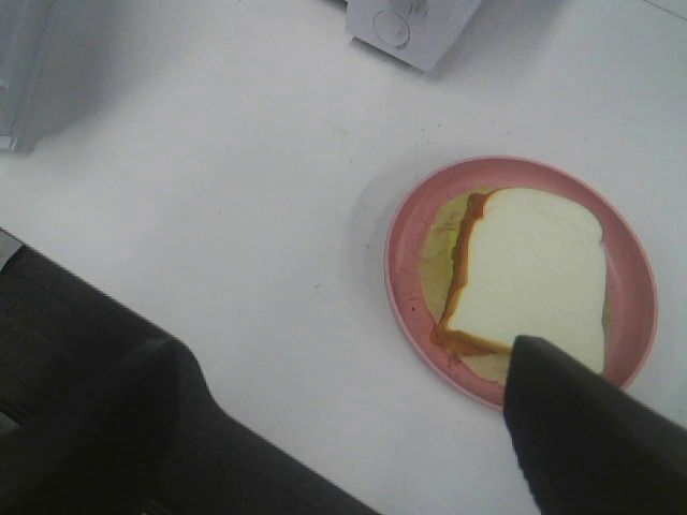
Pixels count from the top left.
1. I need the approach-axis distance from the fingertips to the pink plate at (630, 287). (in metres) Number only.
0.273
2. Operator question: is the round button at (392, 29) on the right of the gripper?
Yes.
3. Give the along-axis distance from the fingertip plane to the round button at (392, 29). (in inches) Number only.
16.1
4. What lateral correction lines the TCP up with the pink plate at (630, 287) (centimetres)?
22.9 right
